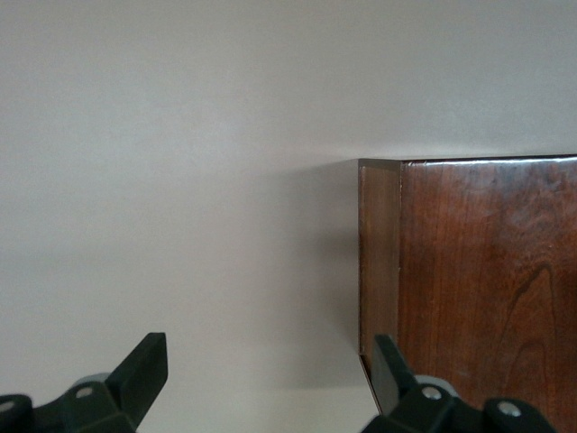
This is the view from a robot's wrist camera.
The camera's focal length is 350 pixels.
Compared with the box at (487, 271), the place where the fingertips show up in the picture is lower.
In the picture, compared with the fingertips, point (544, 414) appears lower.
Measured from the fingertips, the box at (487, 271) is 30.5 cm away.
